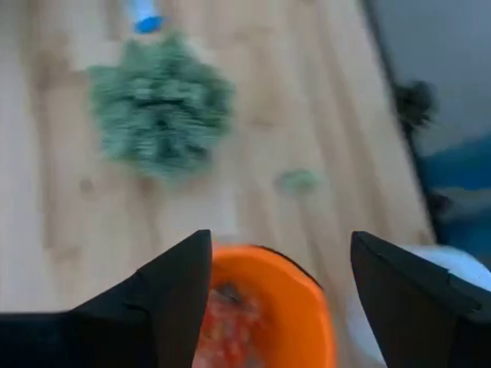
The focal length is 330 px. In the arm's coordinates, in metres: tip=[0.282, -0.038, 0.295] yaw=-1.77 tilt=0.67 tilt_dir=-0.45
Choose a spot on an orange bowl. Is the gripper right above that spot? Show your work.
Orange bowl: pixel (265, 306)
Where the gripper would land: (212, 277)
Gap right in the image: about 0.054 m
Gap up in the image: about -0.031 m
Image right, in the arm's axes = (cos(yaw), sin(yaw)) = (cos(-1.77), sin(-1.77)) = (-0.198, -0.980)
Image up, in the arm's axes = (-sin(yaw), cos(yaw)) = (0.980, -0.198)
Move = gap right * image right + gap up * image up = 0.054 * (-0.198, -0.980) + (-0.031) * (0.980, -0.198) = (-0.041, -0.047) m
New position = tip + move = (0.282, -0.038) + (-0.041, -0.047) = (0.241, -0.085) m
Distance to move = sqrt((-0.041)^2 + (-0.047)^2) = 0.062 m
Lined up (within 0.02 m)? 0.062 >= 0.02, so no
